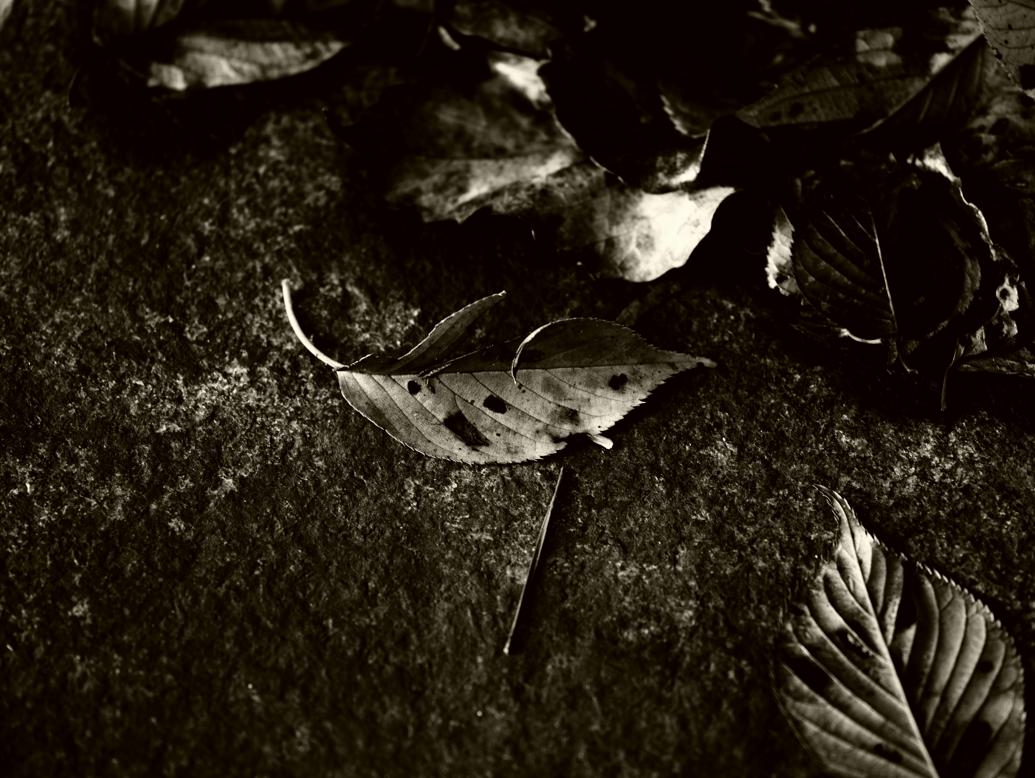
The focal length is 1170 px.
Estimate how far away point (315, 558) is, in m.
0.245
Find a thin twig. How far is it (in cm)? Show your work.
Location: (532, 567)
Endpoints: (507, 654), (561, 467)
Size in the image = √((561 - 507)² + (654 - 467)²) = 195 px
Physical size ≈ 4.0 cm
Distance = focal length × physical size / size in the image = 1170 × 4.0 / 195 = 24.0 cm
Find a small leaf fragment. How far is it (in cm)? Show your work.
Location: (508, 385)
Endpoints: (347, 398), (713, 364)
Size in the image = √((713 - 347)² + (398 - 364)²) = 368 px
Physical size ≈ 8.0 cm
Distance = focal length × physical size / size in the image = 1170 × 8.0 / 368 = 25.4 cm
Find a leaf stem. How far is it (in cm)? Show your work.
Location: (300, 332)
Endpoints: (280, 282), (335, 368)
Size in the image = √((335 - 280)² + (368 - 282)²) = 102 px
Physical size ≈ 2.3 cm
Distance = focal length × physical size / size in the image = 1170 × 2.3 / 102 = 26.4 cm
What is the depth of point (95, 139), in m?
0.295
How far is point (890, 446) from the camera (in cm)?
25.2
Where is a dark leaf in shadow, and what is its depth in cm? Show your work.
Location: (882, 84)
Endpoints: (743, 119), (981, 57)
Size in the image = √((981 - 743)² + (119 - 57)²) = 246 px
Physical size ≈ 5.8 cm
Distance = focal length × physical size / size in the image = 1170 × 5.8 / 246 = 27.6 cm
